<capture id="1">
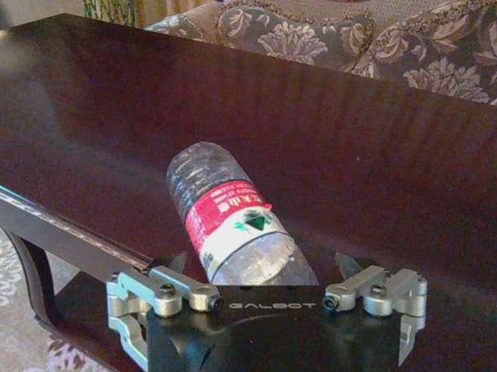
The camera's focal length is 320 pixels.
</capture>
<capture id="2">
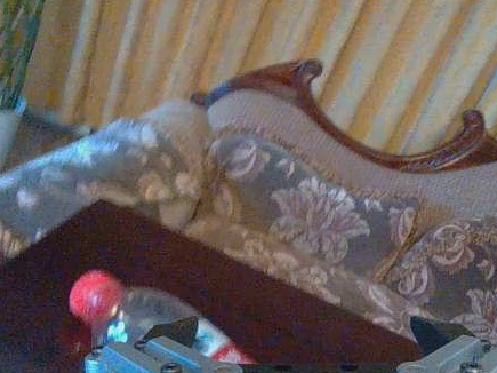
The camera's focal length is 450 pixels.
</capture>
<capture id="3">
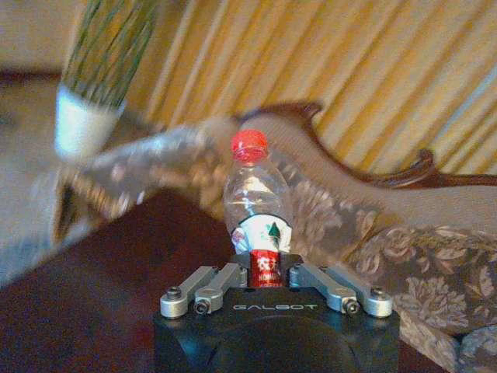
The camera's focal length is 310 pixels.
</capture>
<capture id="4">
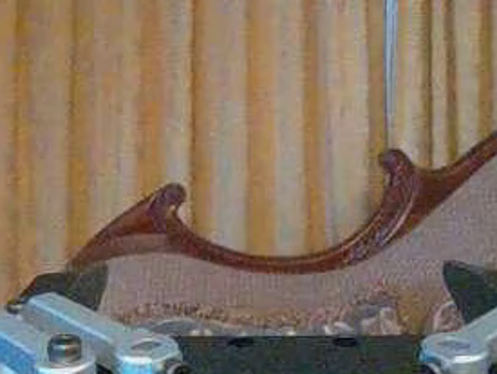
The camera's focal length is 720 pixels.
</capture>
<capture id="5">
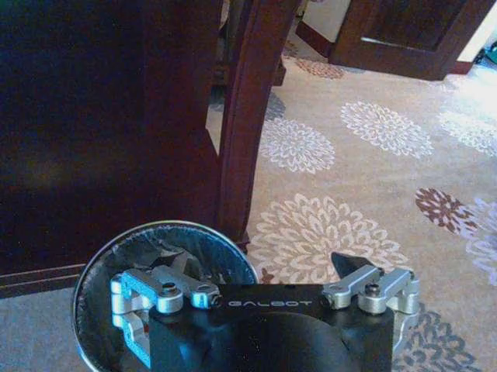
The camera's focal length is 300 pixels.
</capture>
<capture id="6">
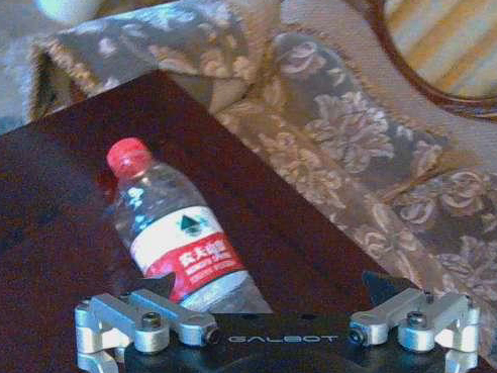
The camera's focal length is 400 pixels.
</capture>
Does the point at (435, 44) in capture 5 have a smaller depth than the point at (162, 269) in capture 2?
no
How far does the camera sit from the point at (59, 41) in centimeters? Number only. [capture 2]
219.8
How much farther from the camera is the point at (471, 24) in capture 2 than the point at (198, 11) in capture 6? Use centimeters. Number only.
73.5
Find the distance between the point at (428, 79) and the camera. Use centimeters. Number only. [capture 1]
122.2
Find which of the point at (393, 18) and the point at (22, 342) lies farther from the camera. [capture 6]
point at (393, 18)
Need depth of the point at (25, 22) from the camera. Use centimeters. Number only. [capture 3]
188.4
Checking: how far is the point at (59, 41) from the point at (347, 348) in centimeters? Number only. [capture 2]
220.3
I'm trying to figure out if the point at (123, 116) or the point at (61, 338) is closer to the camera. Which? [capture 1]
point at (123, 116)
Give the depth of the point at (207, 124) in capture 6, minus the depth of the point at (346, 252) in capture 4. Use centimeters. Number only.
-135.9
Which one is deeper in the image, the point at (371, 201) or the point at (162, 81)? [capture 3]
point at (162, 81)
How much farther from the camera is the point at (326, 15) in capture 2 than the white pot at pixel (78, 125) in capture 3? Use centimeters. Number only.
33.9
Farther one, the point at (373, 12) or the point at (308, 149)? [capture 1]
point at (373, 12)
